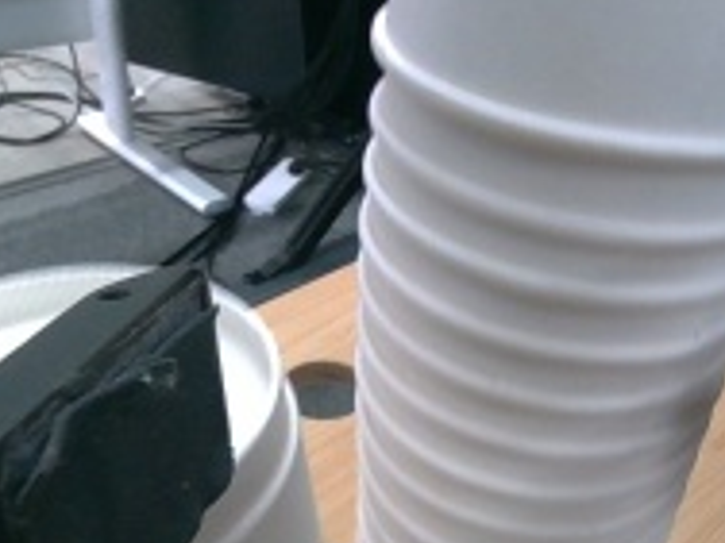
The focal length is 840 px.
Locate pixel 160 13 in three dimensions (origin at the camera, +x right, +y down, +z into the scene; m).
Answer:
(-0.450, -0.593, 2.096)

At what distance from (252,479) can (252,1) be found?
186.7 cm

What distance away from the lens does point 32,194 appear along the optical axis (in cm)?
188.1

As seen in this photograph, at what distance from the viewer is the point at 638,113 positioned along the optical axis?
128 mm

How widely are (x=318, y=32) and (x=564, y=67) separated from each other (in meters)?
1.78

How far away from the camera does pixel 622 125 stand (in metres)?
0.13

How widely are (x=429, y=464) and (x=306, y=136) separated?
1.82m

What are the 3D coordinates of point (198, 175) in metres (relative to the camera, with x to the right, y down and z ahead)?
(-0.357, -0.215, 2.022)

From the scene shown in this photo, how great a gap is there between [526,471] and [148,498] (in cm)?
10.3

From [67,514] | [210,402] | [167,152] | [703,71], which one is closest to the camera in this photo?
[67,514]

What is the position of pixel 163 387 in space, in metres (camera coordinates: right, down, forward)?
(-0.019, 0.011, 0.086)

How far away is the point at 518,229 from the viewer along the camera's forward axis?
0.466 feet

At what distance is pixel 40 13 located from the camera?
182.0 centimetres

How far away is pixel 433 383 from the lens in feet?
0.55

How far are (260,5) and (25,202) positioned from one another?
2.040ft

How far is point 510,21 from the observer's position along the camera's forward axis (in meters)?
0.13

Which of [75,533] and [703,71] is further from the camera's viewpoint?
[703,71]

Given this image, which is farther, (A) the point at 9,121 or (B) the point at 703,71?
(A) the point at 9,121

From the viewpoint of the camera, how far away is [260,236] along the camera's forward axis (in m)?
1.79

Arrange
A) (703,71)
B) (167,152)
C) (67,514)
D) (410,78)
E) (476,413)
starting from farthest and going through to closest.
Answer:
(167,152), (476,413), (410,78), (703,71), (67,514)

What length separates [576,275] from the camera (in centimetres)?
14.2

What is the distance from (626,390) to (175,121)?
2177 mm

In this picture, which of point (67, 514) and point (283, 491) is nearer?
point (67, 514)
